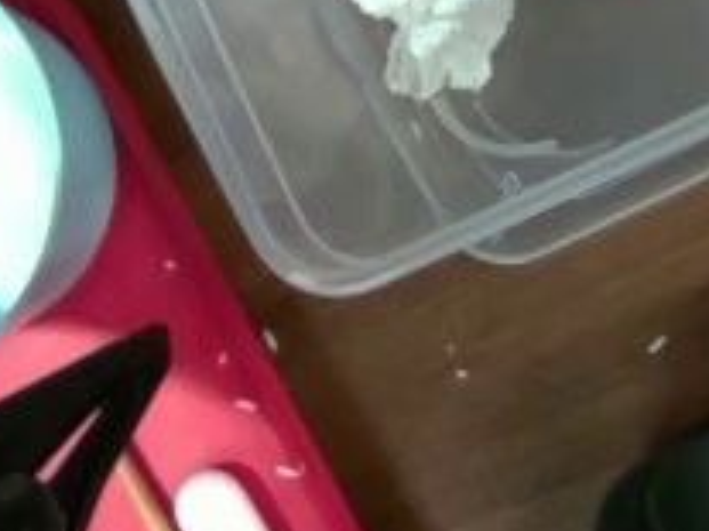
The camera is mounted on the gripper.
The image puts the surface at (375,426) at a depth of 336 millimetres.
Relative to the camera, the surface at (594,90) sits at a depth of 301 millimetres.
The real-world distance between the surface at (488,282) and the surface at (652,330) is approximately 49 millimetres.
Measured point to point, the surface at (488,176) and the surface at (279,94) are 74 millimetres apart.
The surface at (488,282) has a depth from the camera of 321 millimetres.
The estimated depth of the surface at (279,94) from the camera is 265 millimetres.
The camera sees the surface at (488,176) at a depth of 313 millimetres.
